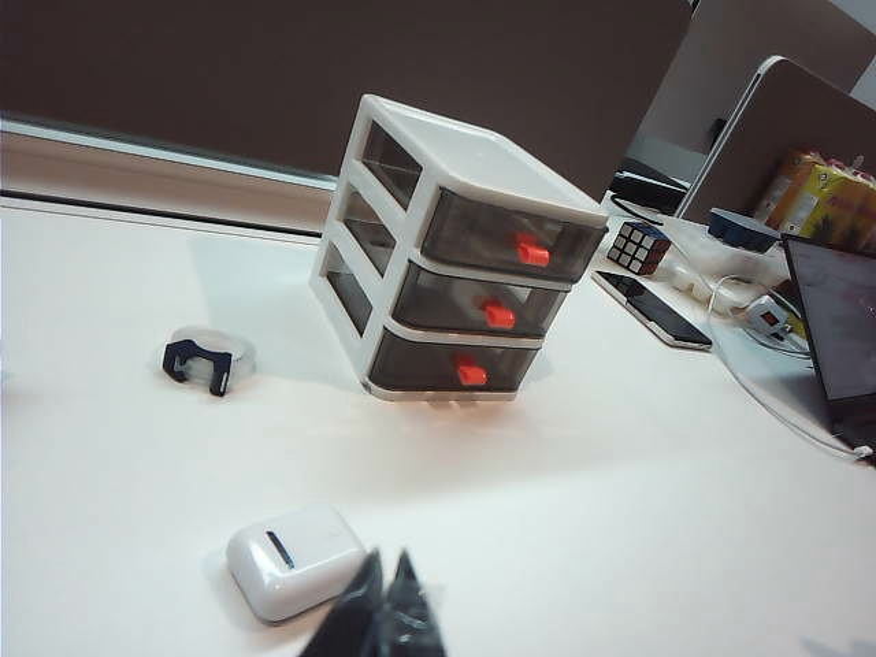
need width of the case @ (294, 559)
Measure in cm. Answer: 5.3
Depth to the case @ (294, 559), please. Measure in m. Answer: 0.259
